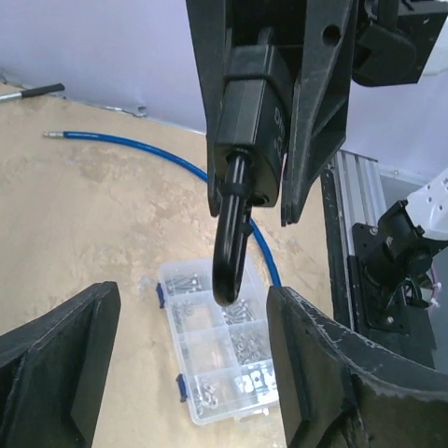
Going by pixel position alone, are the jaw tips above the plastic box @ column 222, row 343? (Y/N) Y
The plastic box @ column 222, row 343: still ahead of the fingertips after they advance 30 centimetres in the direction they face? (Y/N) N
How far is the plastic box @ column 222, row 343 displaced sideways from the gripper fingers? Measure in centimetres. 2.0 centimetres right
